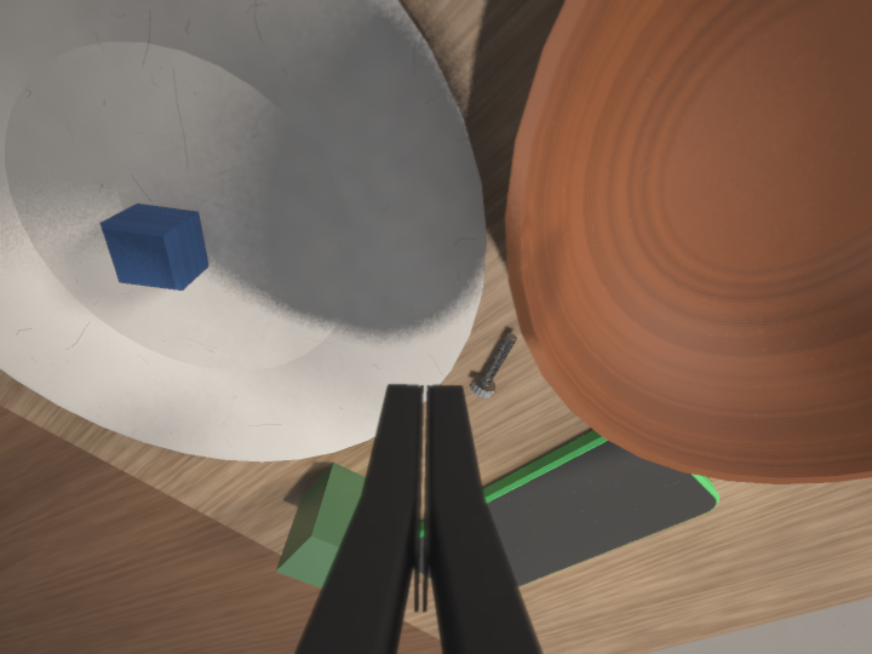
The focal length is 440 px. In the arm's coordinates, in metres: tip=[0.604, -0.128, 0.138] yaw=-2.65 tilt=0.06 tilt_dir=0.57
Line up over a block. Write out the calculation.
Block: at (156, 246)
Going straight down, the gripper lands at: (435, 309)
Error right in the image ≈ -0.078 m
Error up in the image ≈ 0.021 m
Image right, in the arm's axes = (cos(yaw), sin(yaw)) = (cos(-2.65), sin(-2.65)) = (-0.882, -0.472)
Image up, in the arm's axes = (-sin(yaw), cos(yaw)) = (0.472, -0.882)
Move = error right * image right + error up * image up = -0.078 * (-0.882, -0.472) + 0.021 * (0.472, -0.882) = (0.079, 0.018) m
Target = tip + move = (0.604, -0.128) + (0.079, 0.018) = (0.683, -0.110) m
Length of the move = sqrt(0.079^2 + 0.018^2) = 0.081 m
Already lined up (within 0.02 m)? 0.081 >= 0.02, so no
